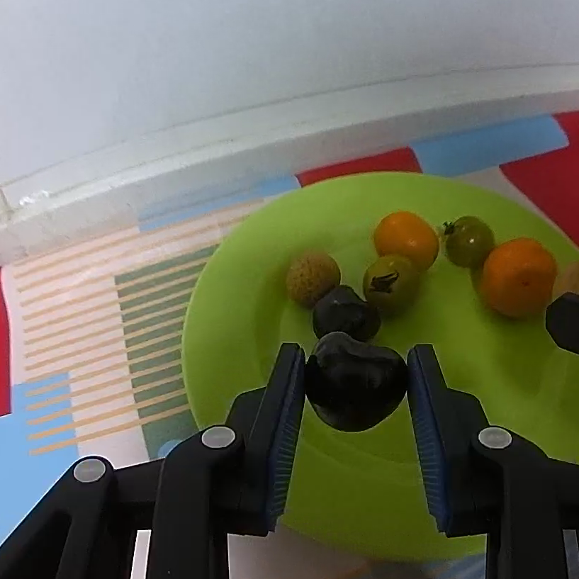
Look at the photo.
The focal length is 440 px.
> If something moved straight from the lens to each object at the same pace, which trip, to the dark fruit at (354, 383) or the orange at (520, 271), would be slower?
the orange
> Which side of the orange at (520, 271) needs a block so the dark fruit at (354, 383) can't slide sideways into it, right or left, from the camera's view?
left
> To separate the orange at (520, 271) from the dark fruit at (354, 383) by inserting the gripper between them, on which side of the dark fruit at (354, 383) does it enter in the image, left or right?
right
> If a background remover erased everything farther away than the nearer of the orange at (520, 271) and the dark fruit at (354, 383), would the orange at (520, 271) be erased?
yes
